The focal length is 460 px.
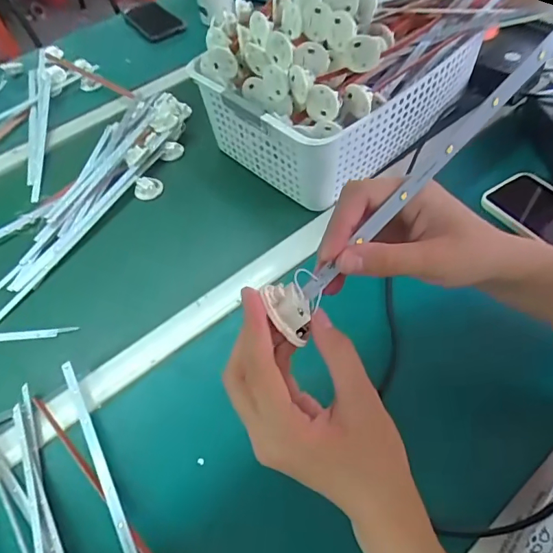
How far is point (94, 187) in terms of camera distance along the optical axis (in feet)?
2.081

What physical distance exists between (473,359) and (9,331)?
0.490 meters

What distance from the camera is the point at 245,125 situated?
0.565m

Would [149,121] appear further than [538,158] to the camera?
Yes

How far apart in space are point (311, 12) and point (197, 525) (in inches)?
19.69

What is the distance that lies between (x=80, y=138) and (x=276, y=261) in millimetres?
389

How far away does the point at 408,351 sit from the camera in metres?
0.440

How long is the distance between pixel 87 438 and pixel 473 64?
0.642 meters

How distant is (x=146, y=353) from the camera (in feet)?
1.563

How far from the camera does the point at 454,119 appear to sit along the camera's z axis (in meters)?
0.636

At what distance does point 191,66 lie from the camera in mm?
586

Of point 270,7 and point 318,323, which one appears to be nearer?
point 318,323

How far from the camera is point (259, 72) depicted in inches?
21.01

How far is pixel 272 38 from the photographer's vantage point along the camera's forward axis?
1.597 feet

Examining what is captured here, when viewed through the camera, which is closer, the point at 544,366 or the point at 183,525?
the point at 183,525

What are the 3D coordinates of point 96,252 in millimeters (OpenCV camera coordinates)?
(-234, -32, 600)

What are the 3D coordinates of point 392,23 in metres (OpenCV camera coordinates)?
(0.130, -0.285, 0.521)

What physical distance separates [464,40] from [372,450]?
1.697ft

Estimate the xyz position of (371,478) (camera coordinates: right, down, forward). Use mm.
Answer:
(48, 102, 232)

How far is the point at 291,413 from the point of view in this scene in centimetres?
23.0

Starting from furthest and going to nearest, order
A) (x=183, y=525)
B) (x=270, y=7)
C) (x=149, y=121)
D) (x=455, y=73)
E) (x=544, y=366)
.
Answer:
(x=149, y=121) → (x=455, y=73) → (x=270, y=7) → (x=544, y=366) → (x=183, y=525)

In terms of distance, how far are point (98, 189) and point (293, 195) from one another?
269mm

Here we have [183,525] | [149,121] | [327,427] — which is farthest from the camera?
[149,121]
